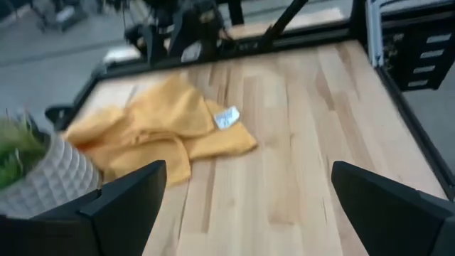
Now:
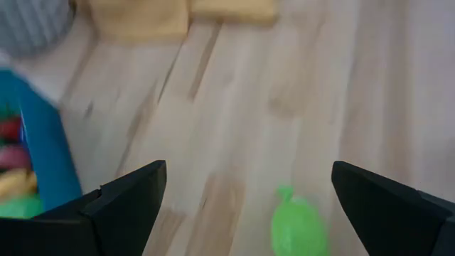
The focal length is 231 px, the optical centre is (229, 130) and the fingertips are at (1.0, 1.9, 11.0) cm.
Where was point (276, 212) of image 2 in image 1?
out of view
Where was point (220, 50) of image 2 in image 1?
[220, 179]
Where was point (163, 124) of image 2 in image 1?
out of view
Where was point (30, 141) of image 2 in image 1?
out of view
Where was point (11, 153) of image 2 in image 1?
out of view
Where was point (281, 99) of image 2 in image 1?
[280, 211]
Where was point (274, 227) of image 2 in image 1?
out of view
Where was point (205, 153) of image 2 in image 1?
out of view
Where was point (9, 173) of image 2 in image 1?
out of view
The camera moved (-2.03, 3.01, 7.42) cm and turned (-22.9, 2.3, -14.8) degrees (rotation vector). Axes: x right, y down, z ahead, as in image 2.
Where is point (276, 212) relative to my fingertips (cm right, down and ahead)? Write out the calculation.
Same point in image 1: out of view, so can't triangulate
Depth by eye ≈ 22.4 cm
Right of the camera = (x - centre x) · depth / focal length = (276 - 229) · 22.4 / 231 = 4.6 cm
Down from the camera = (y - centre y) · depth / focal length = (212 - 130) · 22.4 / 231 = 8.0 cm
From the fingertips = (right, down, depth) - fingertips = (4.6, 8.0, 22.4) - (1.0, 1.9, 11.0) = (3.6, 6.1, 11.4) cm
Between the fingers? no
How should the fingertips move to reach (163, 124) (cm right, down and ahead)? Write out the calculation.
Same point in image 1: out of view, so can't triangulate
Depth by eye ≈ 27.9 cm
Right of the camera = (x - centre x) · depth / focal length = (163 - 229) · 27.9 / 231 = -8.0 cm
Down from the camera = (y - centre y) · depth / focal length = (124 - 130) · 27.9 / 231 = -0.7 cm
From the fingertips = (right, down, depth) - fingertips = (-8.0, -0.7, 27.9) - (1.0, 1.9, 11.0) = (-9.0, -2.6, 16.9) cm
Between the fingers? no
